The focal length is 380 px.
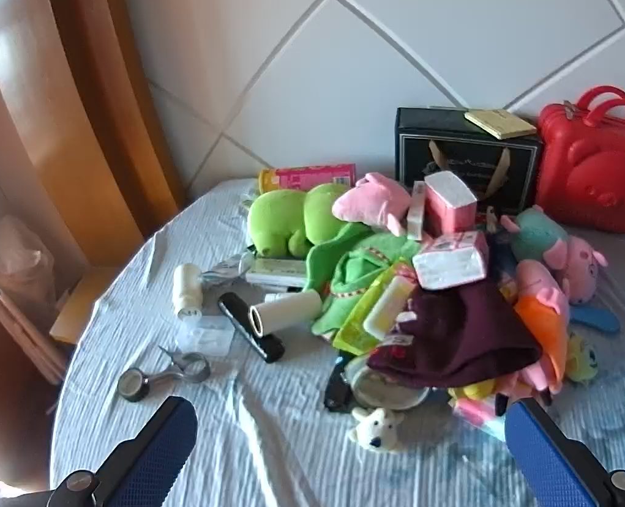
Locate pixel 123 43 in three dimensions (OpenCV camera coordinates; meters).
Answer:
(-0.396, -0.435, 0.618)

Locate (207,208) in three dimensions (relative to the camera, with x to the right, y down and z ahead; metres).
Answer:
(-0.244, -0.105, 0.850)

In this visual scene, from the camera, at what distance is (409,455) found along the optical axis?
0.408 m

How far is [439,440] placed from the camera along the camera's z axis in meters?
0.415

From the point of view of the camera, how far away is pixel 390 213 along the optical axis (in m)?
0.587

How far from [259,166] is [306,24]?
346 millimetres

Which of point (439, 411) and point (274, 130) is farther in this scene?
point (274, 130)

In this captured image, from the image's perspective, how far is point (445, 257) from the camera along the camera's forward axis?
1.580 feet

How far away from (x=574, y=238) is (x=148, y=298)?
79.2 cm

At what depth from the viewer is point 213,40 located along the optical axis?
664 mm

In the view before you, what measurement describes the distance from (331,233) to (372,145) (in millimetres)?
327

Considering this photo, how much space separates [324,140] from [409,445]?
664mm

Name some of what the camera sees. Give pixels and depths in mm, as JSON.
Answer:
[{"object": "red case", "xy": [602, 166], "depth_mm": 564}, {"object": "maroon cloth", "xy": [452, 344], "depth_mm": 408}, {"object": "lint roller", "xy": [286, 316], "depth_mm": 553}, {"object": "small white dog toy", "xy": [375, 429], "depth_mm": 411}, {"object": "black gift box", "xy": [464, 160], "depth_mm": 683}, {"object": "green plush", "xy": [292, 221], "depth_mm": 665}]

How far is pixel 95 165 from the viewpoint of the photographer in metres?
0.767

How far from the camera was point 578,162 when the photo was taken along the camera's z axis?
586mm

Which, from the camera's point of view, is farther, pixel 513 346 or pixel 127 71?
pixel 127 71

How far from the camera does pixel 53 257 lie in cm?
114.0

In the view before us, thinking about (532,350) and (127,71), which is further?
(127,71)
